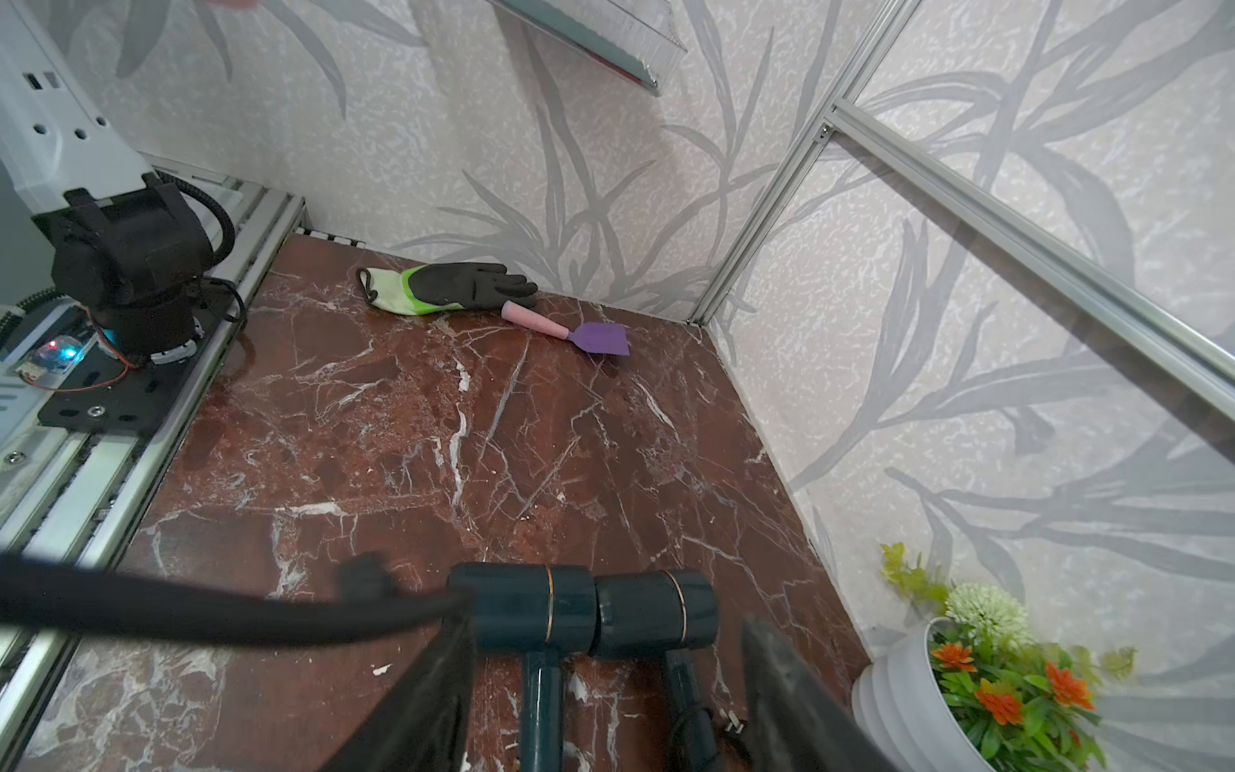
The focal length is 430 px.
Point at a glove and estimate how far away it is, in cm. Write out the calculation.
Pixel: (435, 287)
Endpoints: (364, 293), (531, 282)
Size in the image = sqrt((531 - 364)^2 + (293 - 282)^2) = 167 px
True size ≈ 23.5 cm
Depth = focal length * true size / size in the image = 430 * 23.5 / 167 = 60.5 cm
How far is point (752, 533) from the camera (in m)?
0.56
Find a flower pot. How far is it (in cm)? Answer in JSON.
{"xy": [902, 714], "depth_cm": 39.8}
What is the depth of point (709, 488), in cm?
58.7
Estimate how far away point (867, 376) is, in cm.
59.5
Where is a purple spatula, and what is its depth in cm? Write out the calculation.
Pixel: (602, 339)
Endpoints: (502, 317), (628, 343)
Size in the image = sqrt((628 - 502)^2 + (343 - 317)^2) = 129 px
True size ≈ 19.6 cm
Depth = focal length * true size / size in the image = 430 * 19.6 / 129 = 65.3 cm
